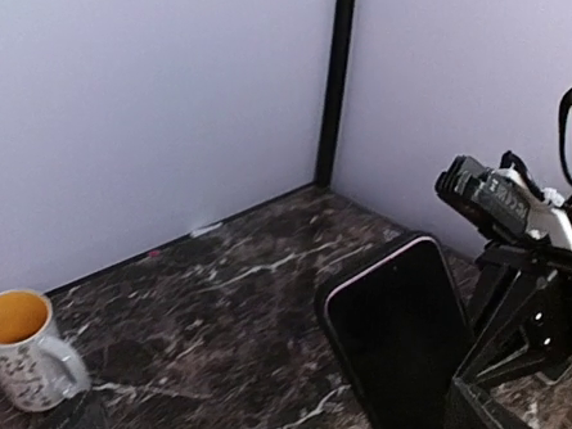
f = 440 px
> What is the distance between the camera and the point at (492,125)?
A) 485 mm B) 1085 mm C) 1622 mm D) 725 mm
D
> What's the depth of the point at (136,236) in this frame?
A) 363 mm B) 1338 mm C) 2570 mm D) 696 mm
D
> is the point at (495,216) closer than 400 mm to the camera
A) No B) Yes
B
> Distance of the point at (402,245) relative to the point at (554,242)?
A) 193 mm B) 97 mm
B
